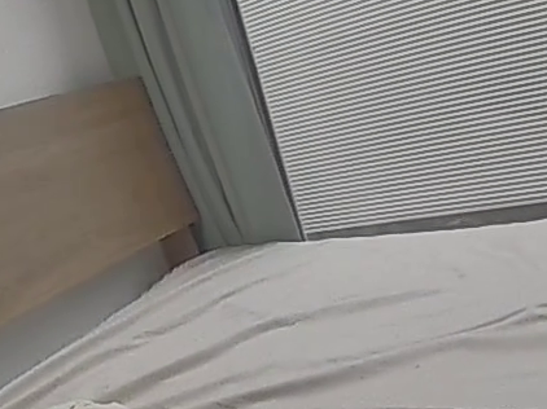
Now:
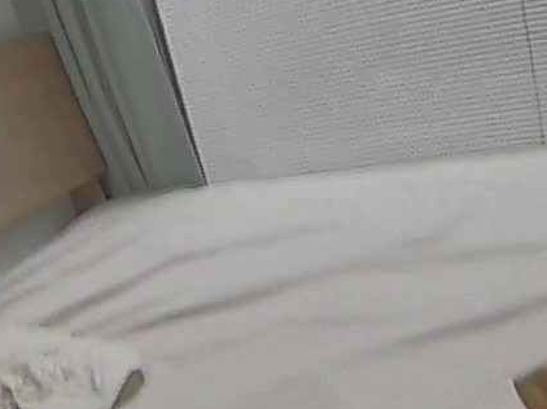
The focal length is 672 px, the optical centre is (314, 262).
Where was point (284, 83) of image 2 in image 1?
[383, 131]
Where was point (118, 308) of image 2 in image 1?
[198, 381]
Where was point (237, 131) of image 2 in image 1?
[335, 179]
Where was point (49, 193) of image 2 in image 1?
[139, 243]
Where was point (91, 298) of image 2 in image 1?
[171, 366]
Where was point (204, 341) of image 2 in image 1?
out of view
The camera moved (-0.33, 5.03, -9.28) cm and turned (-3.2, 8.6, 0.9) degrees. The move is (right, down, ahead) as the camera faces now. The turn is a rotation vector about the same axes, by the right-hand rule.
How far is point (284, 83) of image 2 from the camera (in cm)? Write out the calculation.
Same point in image 1: (383, 131)
Lens distortion: small
Corrected for the turn = (383, 131) rotated by (3.2, -8.6, -0.9) degrees = (280, 92)
Parallax in y = 92 - 83 = 9 px, too small to triangulate
Depth ≈ 158.1 cm
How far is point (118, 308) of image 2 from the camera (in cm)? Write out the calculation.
Same point in image 1: (198, 381)
Lens distortion: small
Corrected for the turn = (198, 381) rotated by (3.2, -8.6, -0.9) degrees = (94, 349)
Parallax in y = 349 - 308 = 41 px
Pixels from centre = 349 - 262 = 87 px
Depth = (focal length × move down - pixels from centre × move ahead) / parallax = (672 × 5.03 - 87 × (-9.28)) / 41 = (3380.16 - (-807.36)) / 41 = 4187.52 / 41 = 102.1 cm
